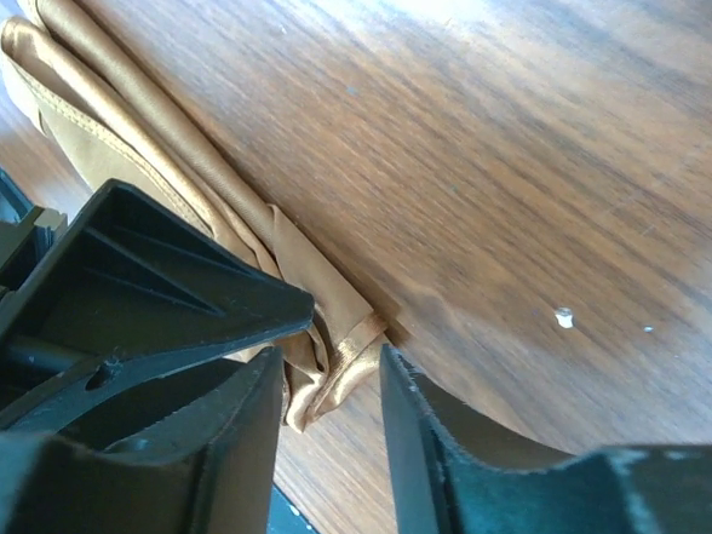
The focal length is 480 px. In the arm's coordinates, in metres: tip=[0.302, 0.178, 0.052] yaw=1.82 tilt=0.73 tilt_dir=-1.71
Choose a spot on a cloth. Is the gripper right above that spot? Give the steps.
Cloth: pixel (80, 90)
Where the gripper would land: (405, 294)
Error right in the picture ≈ -0.177 m
Error up in the picture ≈ 0.052 m
Picture right, in the arm's axes = (cos(yaw), sin(yaw)) = (cos(1.82), sin(1.82)) = (-0.247, 0.969)
Picture up, in the arm's axes = (-sin(yaw), cos(yaw)) = (-0.969, -0.247)
Move = error right · picture right + error up · picture up = -0.177 · (-0.247, 0.969) + 0.052 · (-0.969, -0.247) = (-0.007, -0.184) m
Goal = tip + move = (0.302, 0.178) + (-0.007, -0.184) = (0.295, -0.006) m
Length of the move = √((-0.007)² + (-0.184)²) = 0.184 m
Lined up (within 0.02 m)? 0.184 ≥ 0.02, so no
